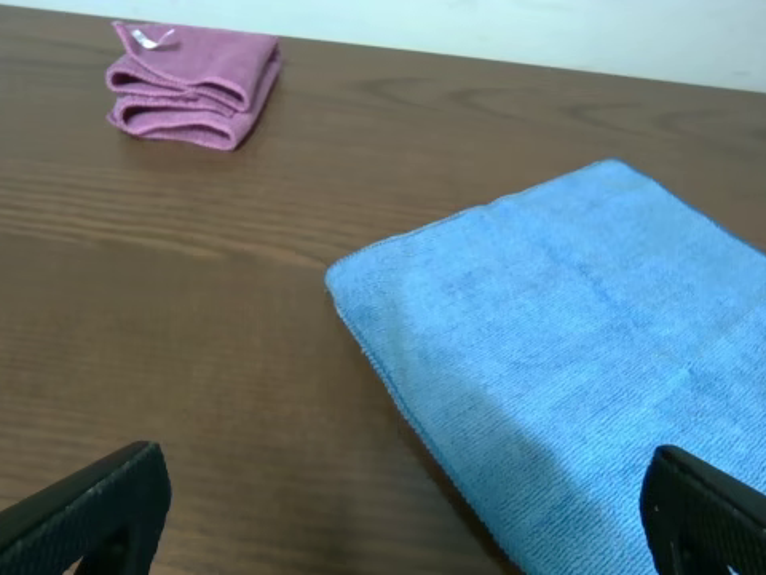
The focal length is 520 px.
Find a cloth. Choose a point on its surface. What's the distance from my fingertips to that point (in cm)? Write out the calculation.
Where the fingertips would meet: pixel (396, 472), depth ≈ 9.5 cm
Cloth: pixel (190, 85), depth ≈ 37.5 cm
Forward = object depth - fingertip depth = 37.5 - 9.5 = 28.0 cm
Right of the fingertips ≈ -15.3 cm
Down from the fingertips ≈ -18.1 cm
Straight-line distance = √(forward² + right² + down²) = √(28.0² + (-15.3)² + (-18.1)²) = 36.7 cm
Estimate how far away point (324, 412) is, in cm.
24.9
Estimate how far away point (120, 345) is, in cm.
26.4
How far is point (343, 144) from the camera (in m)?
0.417
